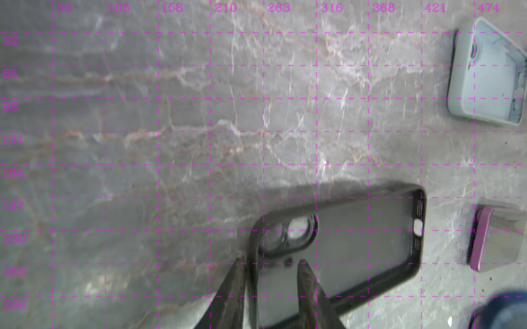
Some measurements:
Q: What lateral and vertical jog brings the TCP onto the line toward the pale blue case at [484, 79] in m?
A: The horizontal and vertical correction to target the pale blue case at [484, 79] is 0.222 m to the right and 0.075 m up.
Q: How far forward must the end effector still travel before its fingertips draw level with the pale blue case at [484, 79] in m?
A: Counting only the direction the gripper points, the pale blue case at [484, 79] is ahead of the jaw tips by 0.138 m.
